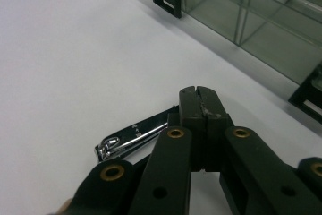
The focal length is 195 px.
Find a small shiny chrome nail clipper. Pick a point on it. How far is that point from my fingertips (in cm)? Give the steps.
Where the fingertips would meet: pixel (197, 118), depth ≈ 11.2 cm
Small shiny chrome nail clipper: pixel (132, 134), depth ≈ 10.5 cm
Forward = object depth − fingertip depth = 10.5 − 11.2 = -0.7 cm
Right of the fingertips ≈ -3.5 cm
Down from the fingertips ≈ 0.8 cm
Distance = √(forward² + right² + down²) = √((-0.7)² + (-3.5)² + 0.8²) = 3.7 cm
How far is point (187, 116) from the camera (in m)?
0.077
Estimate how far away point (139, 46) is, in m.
0.136
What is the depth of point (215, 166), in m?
0.079
